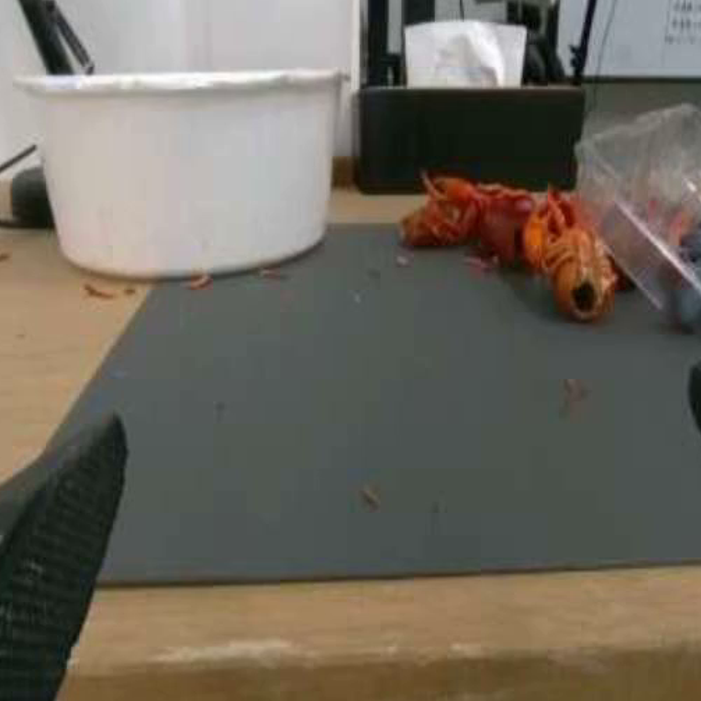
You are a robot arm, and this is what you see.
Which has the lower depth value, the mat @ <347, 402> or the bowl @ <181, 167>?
The mat, by the look of it.
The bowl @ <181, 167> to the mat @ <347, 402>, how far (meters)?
About 0.178 meters.
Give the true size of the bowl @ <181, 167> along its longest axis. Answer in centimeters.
close to 18.1 centimeters
